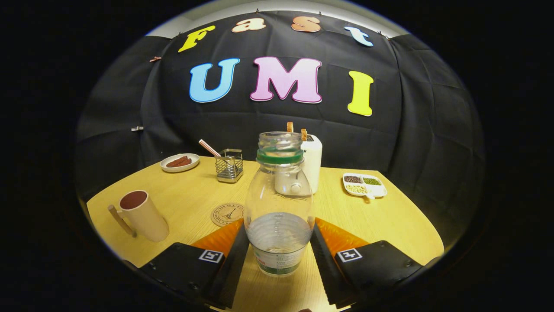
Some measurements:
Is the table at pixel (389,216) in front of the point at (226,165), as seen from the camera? yes
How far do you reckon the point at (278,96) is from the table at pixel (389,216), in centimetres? Straight line: 69.4 cm.
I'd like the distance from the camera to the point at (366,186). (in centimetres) Roughly 40.0 cm.
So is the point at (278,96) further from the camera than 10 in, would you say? yes
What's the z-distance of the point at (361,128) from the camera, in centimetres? About 65.1 cm from the camera.
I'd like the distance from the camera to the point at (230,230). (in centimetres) Around 11.1 cm.
